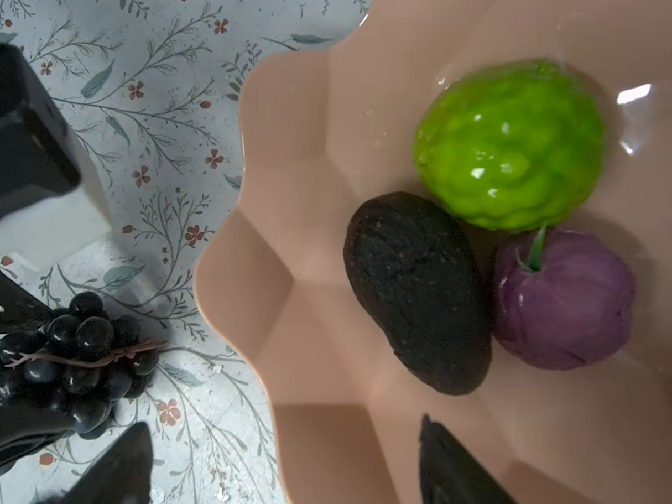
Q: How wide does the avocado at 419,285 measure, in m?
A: 0.049 meters
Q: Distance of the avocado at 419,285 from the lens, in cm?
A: 15.7 centimeters
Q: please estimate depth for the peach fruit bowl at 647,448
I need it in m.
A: 0.147 meters
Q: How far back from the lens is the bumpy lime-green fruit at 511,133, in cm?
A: 13.9 centimeters
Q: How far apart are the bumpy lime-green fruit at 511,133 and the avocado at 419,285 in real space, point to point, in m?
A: 0.065 meters
